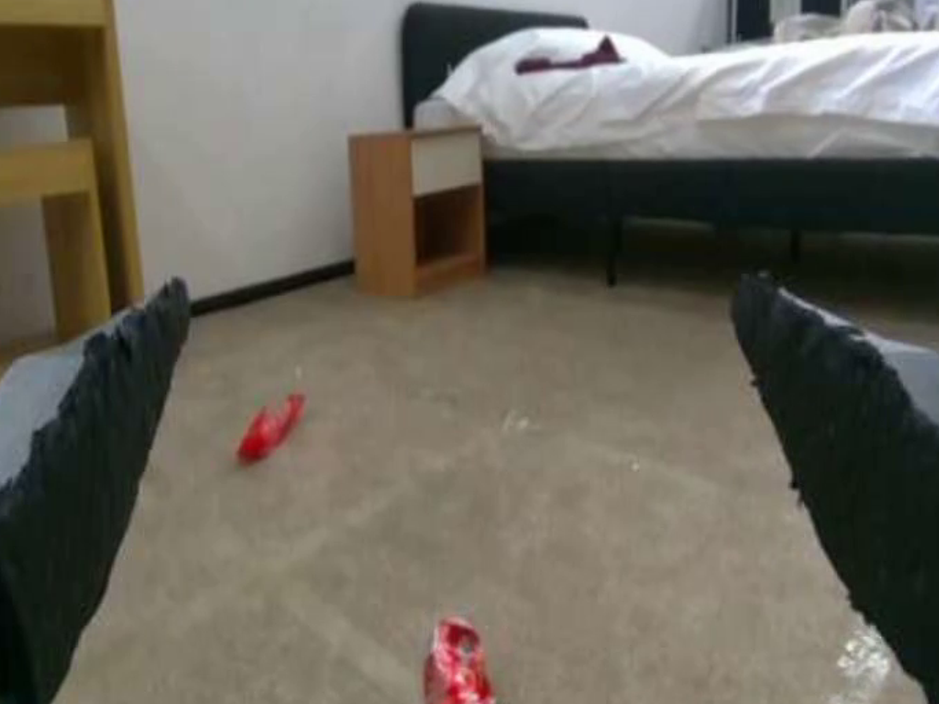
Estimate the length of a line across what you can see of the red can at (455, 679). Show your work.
True size ≈ 6.8 cm
Endpoints: (424, 681), (489, 677)
Apparent size = √((489 - 424)² + (681 - 677)²) = 65 px
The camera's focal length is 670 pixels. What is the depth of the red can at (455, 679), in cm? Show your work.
Distance = focal length × true size / apparent size = 670 × 6.8 / 65 = 70.1 cm
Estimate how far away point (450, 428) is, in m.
1.381
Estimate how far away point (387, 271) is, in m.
2.413
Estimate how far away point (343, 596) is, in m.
0.924
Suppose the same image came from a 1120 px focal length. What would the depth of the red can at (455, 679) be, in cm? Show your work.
Distance = focal length × true size / apparent size = 1120 × 6.8 / 65 = 117.2 cm
